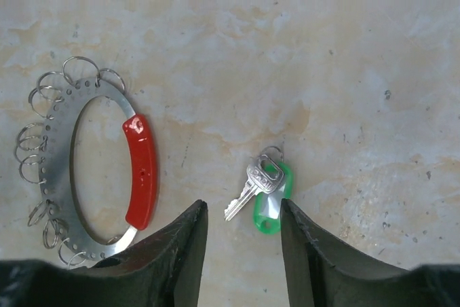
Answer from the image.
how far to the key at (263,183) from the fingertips That's about 5.3 centimetres.
